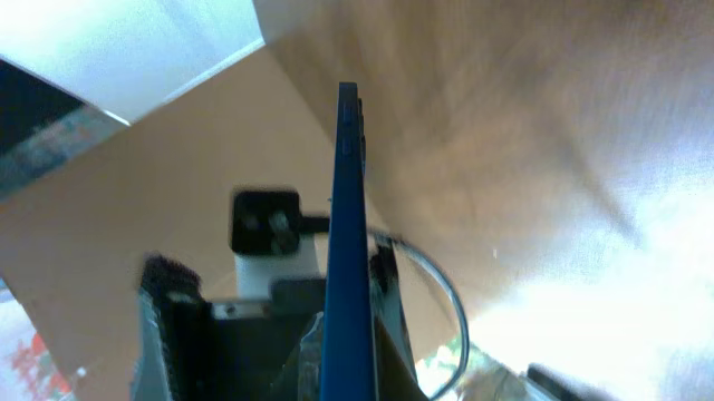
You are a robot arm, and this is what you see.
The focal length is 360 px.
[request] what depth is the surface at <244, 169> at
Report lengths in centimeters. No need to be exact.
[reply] 84 centimetres, roughly.
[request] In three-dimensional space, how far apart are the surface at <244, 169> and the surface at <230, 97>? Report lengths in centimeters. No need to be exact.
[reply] Somewhere around 17 centimetres.
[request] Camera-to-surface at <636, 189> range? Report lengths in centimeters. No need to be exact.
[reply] I'd estimate 17 centimetres.
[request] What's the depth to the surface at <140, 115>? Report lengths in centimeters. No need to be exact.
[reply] Approximately 82 centimetres.
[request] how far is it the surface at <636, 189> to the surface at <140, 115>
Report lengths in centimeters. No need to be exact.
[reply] Straight line: 92 centimetres.
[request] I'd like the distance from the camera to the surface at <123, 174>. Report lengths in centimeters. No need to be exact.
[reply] 81 centimetres.
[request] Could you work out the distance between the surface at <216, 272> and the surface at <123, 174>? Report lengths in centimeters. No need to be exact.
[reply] Somewhere around 30 centimetres.
